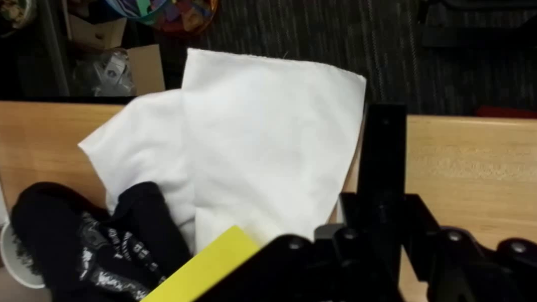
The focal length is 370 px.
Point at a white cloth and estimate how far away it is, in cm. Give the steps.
Position in the image: (246, 121)
Opposite edges: (84, 138), (348, 168)
Size in the image = sqrt((348 - 84)^2 + (168 - 138)^2) = 266 px
Real size ≈ 26.0 cm
Depth = focal length * real size / size in the image = 370 * 26.0 / 266 = 36.2 cm
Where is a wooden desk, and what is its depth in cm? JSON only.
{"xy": [527, 171], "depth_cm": 31.3}
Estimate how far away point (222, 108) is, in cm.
35.0
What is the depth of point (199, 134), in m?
0.353
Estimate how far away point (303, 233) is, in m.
0.362
